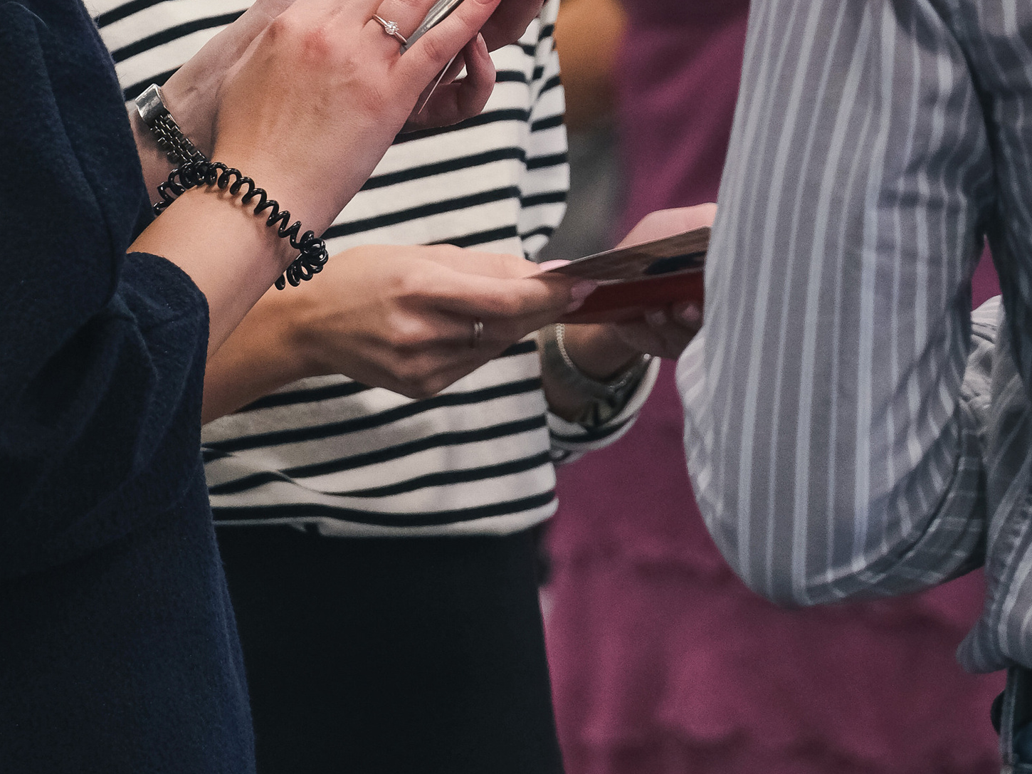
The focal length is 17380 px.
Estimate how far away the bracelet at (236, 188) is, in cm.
735.0
